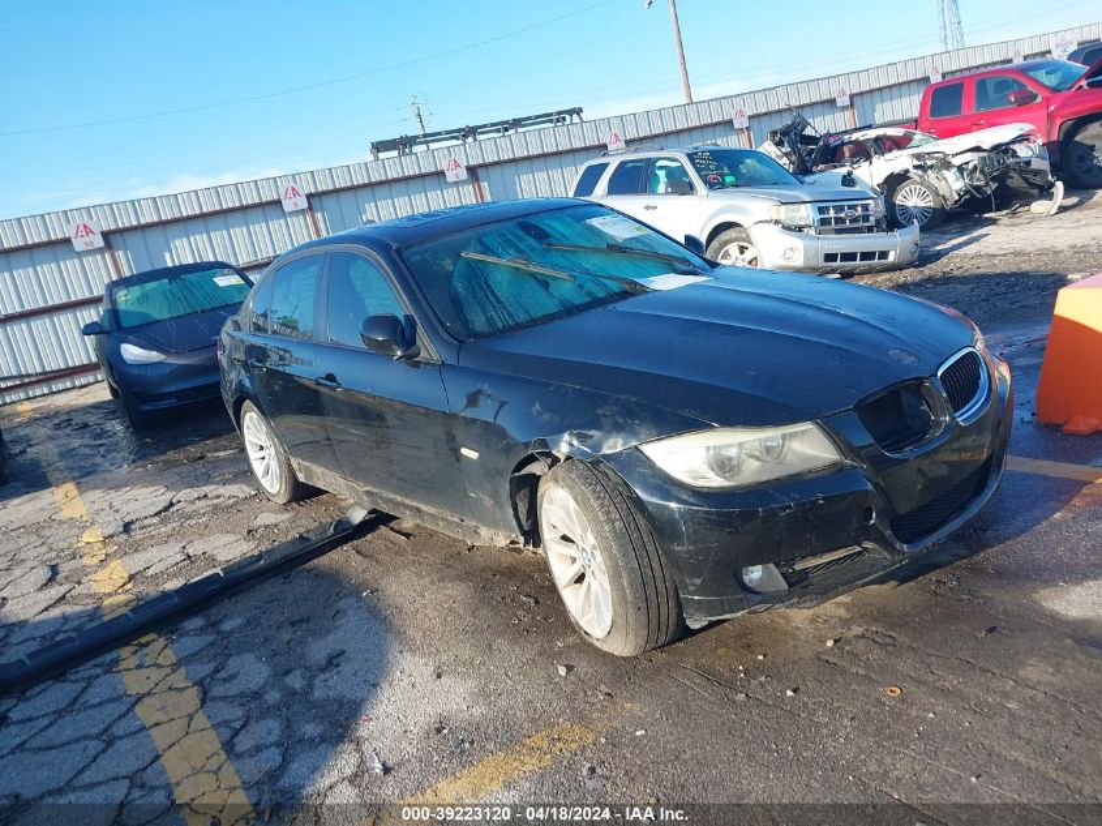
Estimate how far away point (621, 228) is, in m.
4.89
